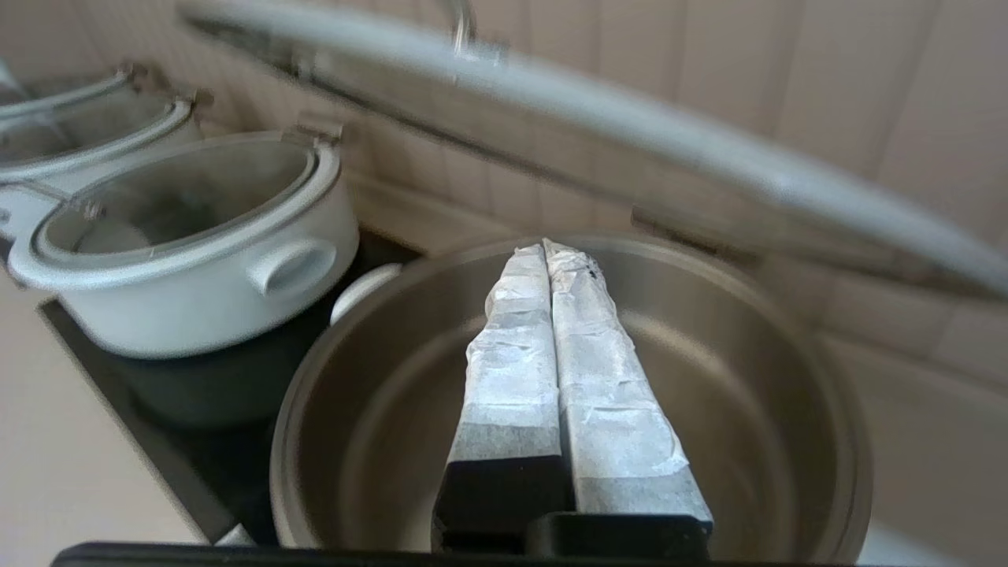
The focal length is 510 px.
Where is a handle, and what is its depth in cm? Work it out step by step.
Position in the image: (288, 270)
Edge pixels: (256, 288), (333, 246)
Apparent span = √((333 − 256)² + (288 − 246)²) = 88 px
Actual span ≈ 9.0 cm
Depth = focal length × actual span ÷ apparent span = 510 × 9.0 ÷ 88 = 52.2 cm
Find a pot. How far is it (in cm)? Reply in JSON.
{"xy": [190, 250], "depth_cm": 45.7}
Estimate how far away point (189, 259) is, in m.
0.453
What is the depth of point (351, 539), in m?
0.304
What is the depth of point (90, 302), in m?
0.468
